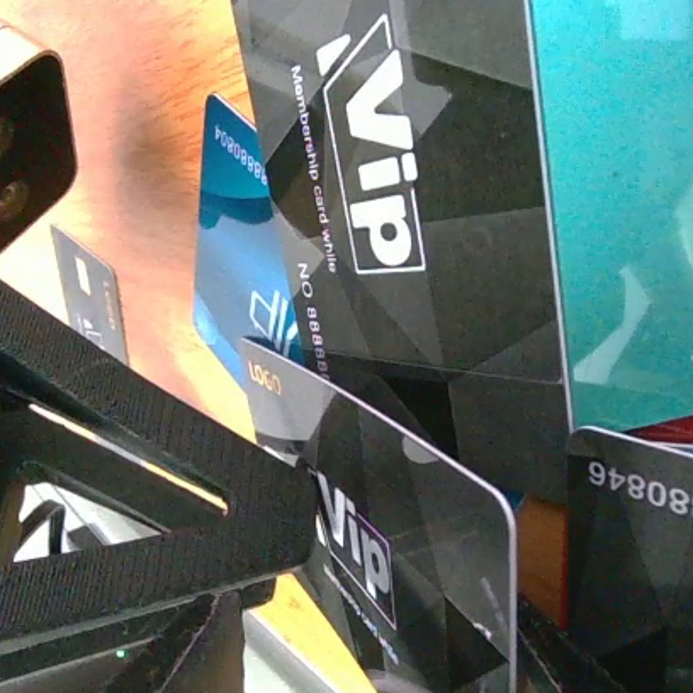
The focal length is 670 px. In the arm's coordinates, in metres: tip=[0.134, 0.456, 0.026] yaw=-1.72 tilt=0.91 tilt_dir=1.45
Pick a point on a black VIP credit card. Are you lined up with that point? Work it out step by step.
Black VIP credit card: pixel (410, 578)
Going straight down, the gripper lands at: (419, 597)
Error right in the image ~ -0.002 m
Error up in the image ~ 0.002 m
Image right, in the arm's axes = (cos(yaw), sin(yaw)) = (cos(-1.72), sin(-1.72)) = (-0.149, -0.989)
Image up, in the arm's axes = (-sin(yaw), cos(yaw)) = (0.989, -0.149)
Move = error right * image right + error up * image up = -0.002 * (-0.149, -0.989) + 0.002 * (0.989, -0.149) = (0.002, 0.002) m
Goal = tip + move = (0.134, 0.456) + (0.002, 0.002) = (0.136, 0.458) m
Distance to move = sqrt(0.002**2 + 0.002**2) = 0.003 m
Lined up (within 0.02 m)? 0.003 < 0.02, so yes
